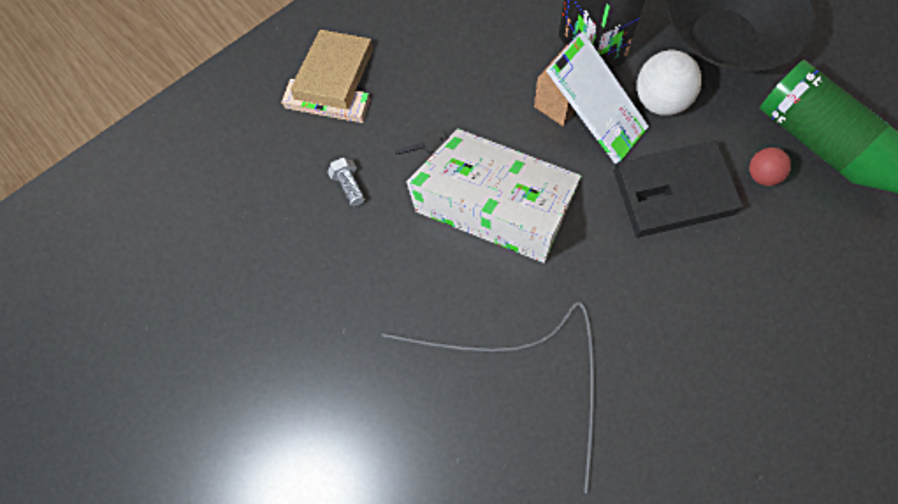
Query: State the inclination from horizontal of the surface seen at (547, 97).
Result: 89°
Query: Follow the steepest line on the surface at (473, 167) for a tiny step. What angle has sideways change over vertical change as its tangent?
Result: 57°
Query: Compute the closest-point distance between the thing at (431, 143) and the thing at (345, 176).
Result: 1.8 inches
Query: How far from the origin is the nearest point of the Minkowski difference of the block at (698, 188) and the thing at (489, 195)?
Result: 1.4 inches
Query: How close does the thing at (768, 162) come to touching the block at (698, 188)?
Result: 1.0 inches
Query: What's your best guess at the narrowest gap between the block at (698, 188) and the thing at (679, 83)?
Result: 1.5 inches
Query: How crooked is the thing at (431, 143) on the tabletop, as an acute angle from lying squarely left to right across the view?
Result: 15°
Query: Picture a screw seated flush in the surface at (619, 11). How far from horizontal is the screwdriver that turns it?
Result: 0°
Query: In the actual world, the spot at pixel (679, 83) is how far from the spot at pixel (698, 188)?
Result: 4.3 inches
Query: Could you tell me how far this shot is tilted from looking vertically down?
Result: 20°
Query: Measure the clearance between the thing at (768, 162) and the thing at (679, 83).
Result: 3.4 inches
